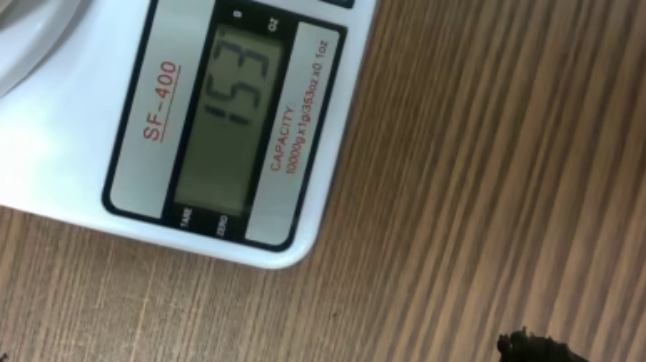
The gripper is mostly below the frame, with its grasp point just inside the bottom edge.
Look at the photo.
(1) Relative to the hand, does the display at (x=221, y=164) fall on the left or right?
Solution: left
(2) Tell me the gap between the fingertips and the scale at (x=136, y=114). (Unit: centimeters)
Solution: 8.2 centimeters
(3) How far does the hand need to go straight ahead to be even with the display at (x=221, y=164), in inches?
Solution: 2.7 inches
